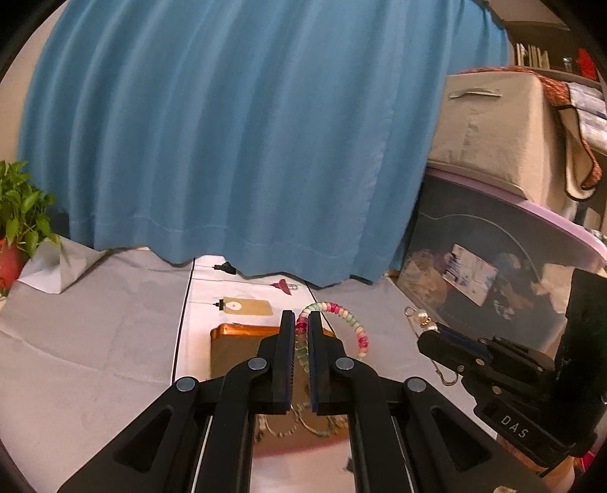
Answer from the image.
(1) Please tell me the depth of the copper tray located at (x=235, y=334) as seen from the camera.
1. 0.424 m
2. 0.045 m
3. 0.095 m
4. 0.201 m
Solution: 1.
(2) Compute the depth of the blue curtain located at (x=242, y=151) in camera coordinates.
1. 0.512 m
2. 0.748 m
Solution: 1.
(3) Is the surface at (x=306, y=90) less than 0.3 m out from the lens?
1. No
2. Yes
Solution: 1.
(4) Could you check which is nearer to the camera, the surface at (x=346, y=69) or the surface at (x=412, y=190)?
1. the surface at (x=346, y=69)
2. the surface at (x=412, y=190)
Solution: 1.
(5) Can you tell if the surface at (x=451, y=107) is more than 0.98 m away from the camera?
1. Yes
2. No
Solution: 2.
